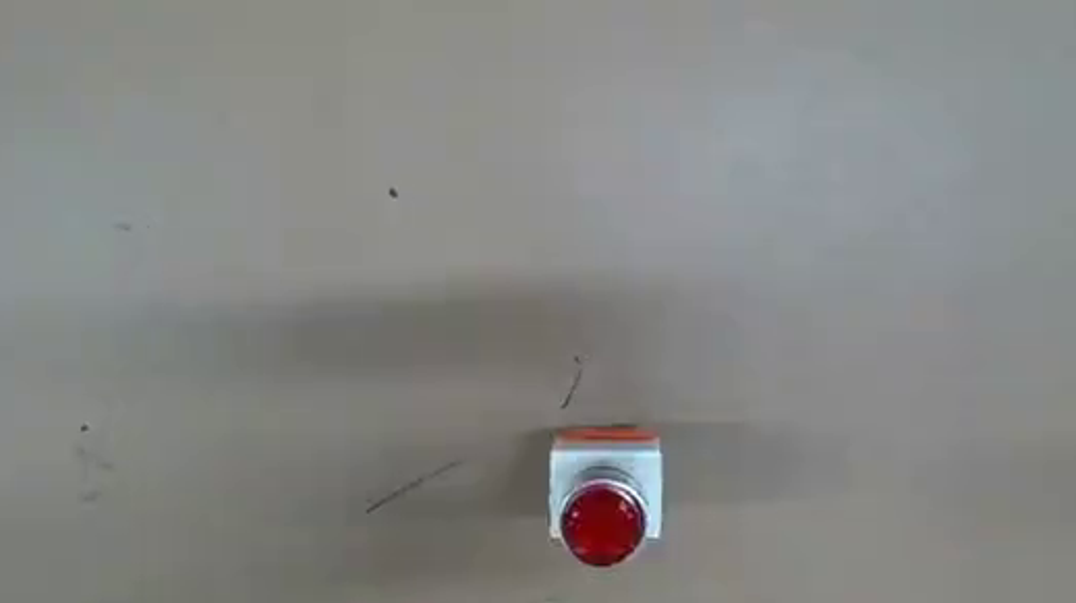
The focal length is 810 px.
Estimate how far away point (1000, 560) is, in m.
0.313
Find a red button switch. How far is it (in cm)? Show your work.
Position in the image: (606, 500)
Edges: (572, 553), (634, 492)
Span in the image = sqrt((634 - 572)**2 + (553 - 492)**2) = 87 px
True span ~ 2.5 cm
Depth = focal length * true span / span in the image = 810 * 2.5 / 87 = 23.3 cm
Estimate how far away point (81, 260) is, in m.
0.305
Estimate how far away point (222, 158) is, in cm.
29.8
